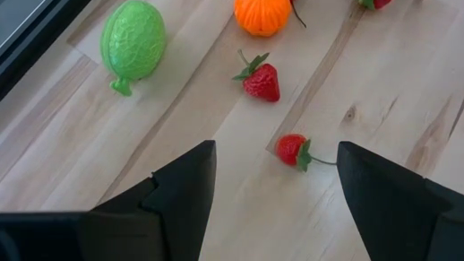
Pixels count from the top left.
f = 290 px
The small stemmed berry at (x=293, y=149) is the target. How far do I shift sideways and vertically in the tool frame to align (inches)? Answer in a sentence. In the end effector's frame, pointing the fingers straight at the small stemmed berry at (x=293, y=149) calls for a shift of 0.9in right and 2.4in down.
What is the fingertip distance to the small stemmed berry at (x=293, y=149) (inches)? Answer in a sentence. The distance separating the small stemmed berry at (x=293, y=149) from the fingertips is 5.2in.
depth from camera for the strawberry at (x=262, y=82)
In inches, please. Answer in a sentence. The distance from the camera to the strawberry at (x=262, y=82) comes out to 9.6in.
